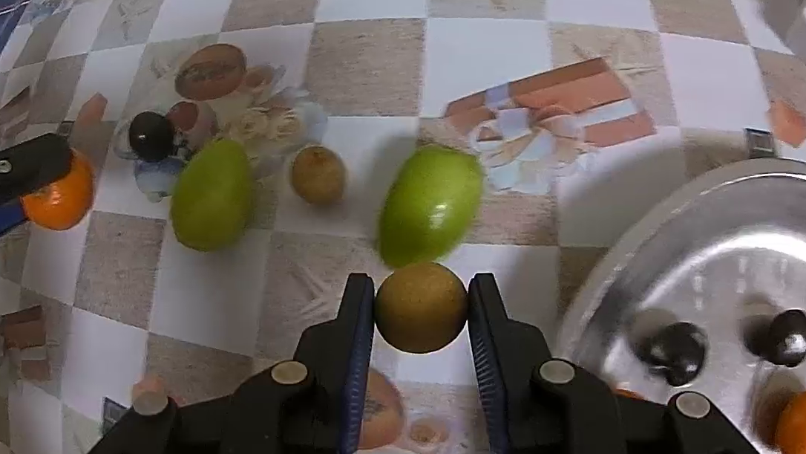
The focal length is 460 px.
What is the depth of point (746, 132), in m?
0.193
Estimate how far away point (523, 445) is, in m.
0.066
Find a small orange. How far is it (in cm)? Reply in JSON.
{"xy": [61, 204], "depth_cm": 14.0}
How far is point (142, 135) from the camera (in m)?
0.214
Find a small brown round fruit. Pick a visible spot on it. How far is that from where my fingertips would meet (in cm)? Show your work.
Where the fingertips would meet: at (419, 296), depth ≈ 12.9 cm
Small brown round fruit: at (419, 311), depth ≈ 11.1 cm
Forward = object depth − fingertip depth = 11.1 − 12.9 = -1.8 cm
Right of the fingertips ≈ 0.0 cm
Down from the fingertips ≈ -0.1 cm
Straight-line distance = √(forward² + right² + down²) = √((-1.8)² + 0.0² + (-0.1)²) = 1.8 cm
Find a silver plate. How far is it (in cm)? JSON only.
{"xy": [758, 238], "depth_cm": 16.8}
